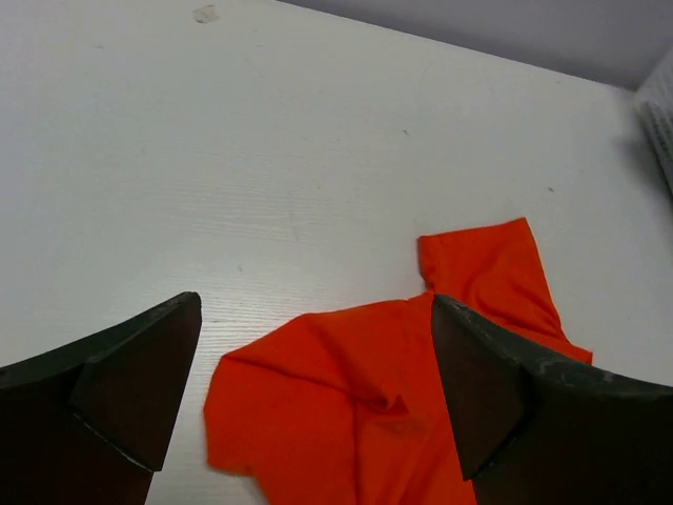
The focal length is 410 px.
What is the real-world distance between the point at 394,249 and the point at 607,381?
35.5cm

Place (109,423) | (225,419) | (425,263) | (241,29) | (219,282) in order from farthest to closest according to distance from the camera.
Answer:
(241,29)
(425,263)
(219,282)
(225,419)
(109,423)

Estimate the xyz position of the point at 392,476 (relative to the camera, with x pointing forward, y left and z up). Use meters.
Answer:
(0.328, -0.051, -0.176)

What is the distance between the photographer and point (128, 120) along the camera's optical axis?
0.391 m

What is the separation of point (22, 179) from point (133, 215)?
0.303 feet

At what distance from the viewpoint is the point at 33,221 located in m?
0.334

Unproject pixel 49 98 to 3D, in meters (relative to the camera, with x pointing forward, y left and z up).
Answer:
(0.377, 0.257, 0.146)

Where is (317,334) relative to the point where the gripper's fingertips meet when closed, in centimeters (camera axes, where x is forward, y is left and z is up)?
(20.1, 0.4, -4.9)

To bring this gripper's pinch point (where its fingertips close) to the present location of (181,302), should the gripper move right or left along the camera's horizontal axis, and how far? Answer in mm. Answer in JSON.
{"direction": "left", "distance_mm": 42}

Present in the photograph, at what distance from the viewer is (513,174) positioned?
1.692 feet

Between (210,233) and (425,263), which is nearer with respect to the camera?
(210,233)

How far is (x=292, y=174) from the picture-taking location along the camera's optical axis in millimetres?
423

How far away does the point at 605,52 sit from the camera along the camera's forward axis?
2.042ft

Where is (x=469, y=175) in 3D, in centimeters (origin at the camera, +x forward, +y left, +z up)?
(49.3, -16.9, 9.7)

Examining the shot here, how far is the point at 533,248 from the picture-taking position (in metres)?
0.467

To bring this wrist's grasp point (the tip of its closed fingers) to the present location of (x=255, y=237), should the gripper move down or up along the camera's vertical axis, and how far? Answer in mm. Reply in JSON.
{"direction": "up", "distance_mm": 35}

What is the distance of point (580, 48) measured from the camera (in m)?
0.616

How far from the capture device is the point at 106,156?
0.373m

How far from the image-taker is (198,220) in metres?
0.376

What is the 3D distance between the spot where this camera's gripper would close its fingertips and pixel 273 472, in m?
0.220

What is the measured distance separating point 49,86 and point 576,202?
0.608m

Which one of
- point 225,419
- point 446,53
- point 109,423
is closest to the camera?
point 109,423

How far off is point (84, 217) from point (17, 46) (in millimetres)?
190

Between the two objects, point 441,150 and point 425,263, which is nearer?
point 425,263

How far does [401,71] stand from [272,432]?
1.471ft

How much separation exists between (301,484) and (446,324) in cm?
24.5
